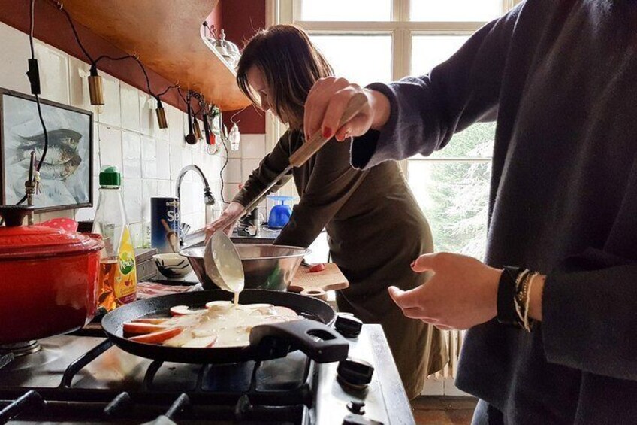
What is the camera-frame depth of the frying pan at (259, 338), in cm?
51.5
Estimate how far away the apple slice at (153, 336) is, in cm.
61.2
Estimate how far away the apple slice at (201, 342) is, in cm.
60.1
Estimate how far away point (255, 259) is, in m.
0.910
